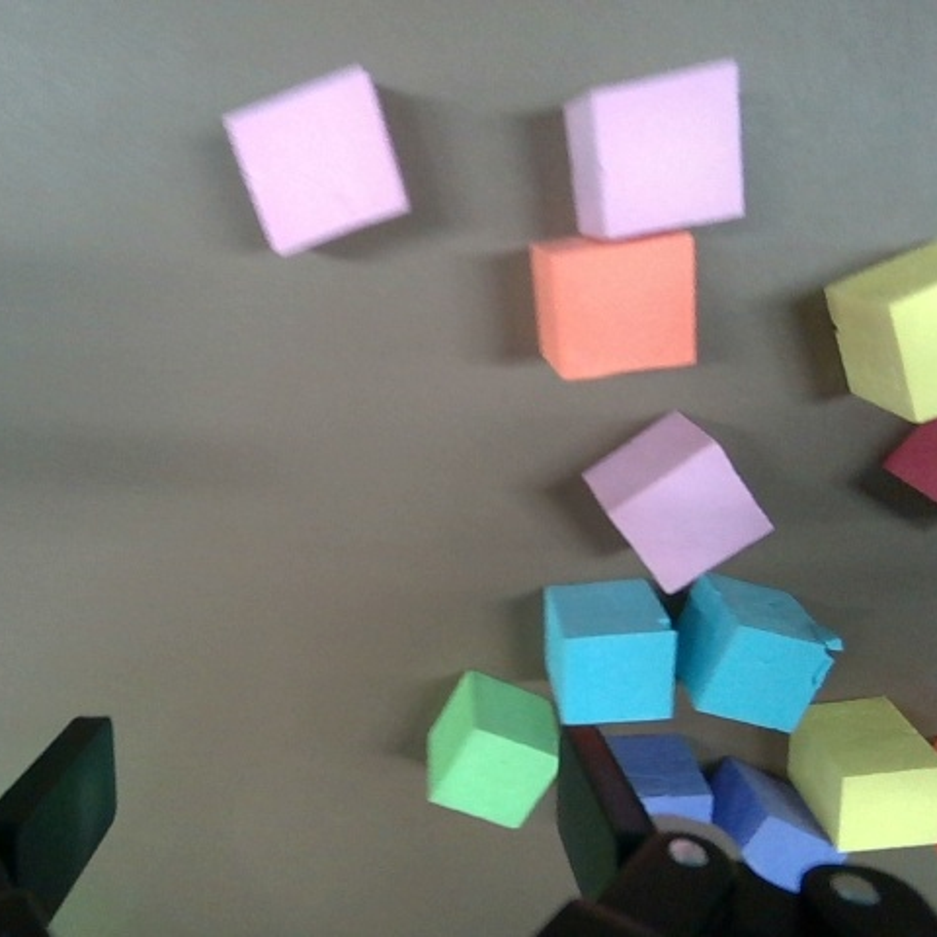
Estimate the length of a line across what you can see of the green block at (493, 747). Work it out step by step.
True size: about 8.2 cm
Opposite edges: (472, 814), (514, 686)
Size in pixels = sqrt((514 - 472)^2 + (814 - 686)^2) = 135 px
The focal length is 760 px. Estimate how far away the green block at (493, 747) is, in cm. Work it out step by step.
Depth = focal length * true size / size in pixels = 760 * 8.2 / 135 = 46.2 cm
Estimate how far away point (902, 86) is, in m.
0.364
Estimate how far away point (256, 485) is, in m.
0.450
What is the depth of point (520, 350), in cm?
41.7
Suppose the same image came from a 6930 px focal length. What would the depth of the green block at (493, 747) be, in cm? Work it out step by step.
Depth = focal length * true size / size in pixels = 6930 * 8.2 / 135 = 420.9 cm
